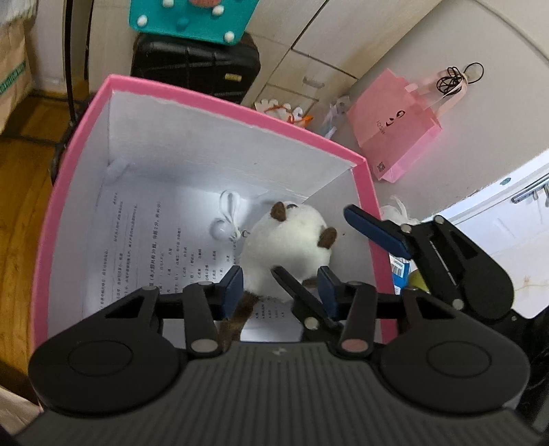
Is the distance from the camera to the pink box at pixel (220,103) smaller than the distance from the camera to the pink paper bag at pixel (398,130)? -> yes
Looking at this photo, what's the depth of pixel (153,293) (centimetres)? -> The camera is 8.5cm from pixel (153,293).
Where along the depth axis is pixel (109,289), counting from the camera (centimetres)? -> Around 15.8cm.
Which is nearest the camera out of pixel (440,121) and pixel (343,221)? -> Pixel (343,221) is in front.
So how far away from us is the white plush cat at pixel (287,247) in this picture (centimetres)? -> The depth is 18.7cm.
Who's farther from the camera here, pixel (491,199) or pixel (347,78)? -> Pixel (347,78) sits farther back.
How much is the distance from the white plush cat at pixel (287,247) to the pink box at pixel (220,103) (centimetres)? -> Close to 11.1cm.
